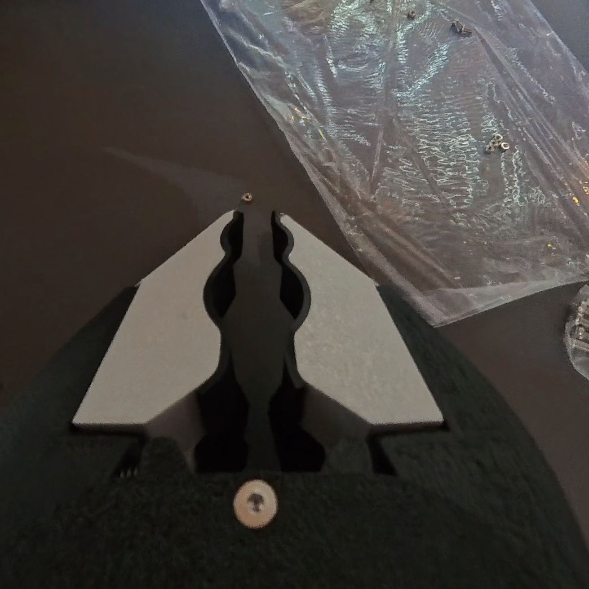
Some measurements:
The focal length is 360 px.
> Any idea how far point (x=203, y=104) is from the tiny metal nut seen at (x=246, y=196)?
Approx. 2.2 inches
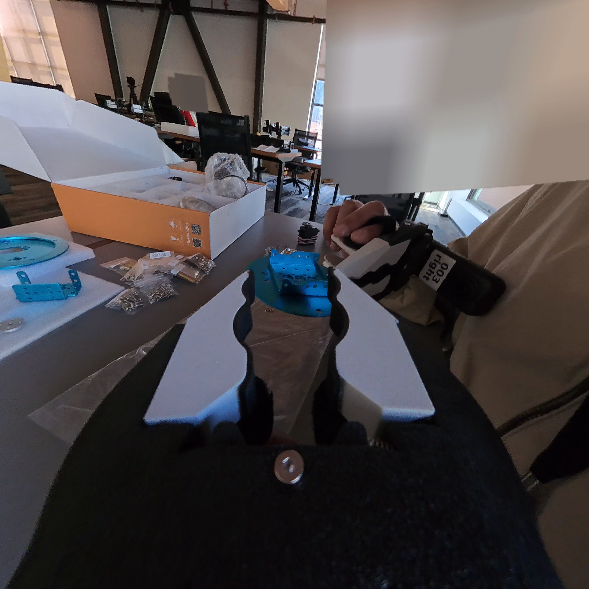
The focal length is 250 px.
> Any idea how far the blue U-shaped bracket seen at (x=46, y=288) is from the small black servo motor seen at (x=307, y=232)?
Approx. 17.2 inches
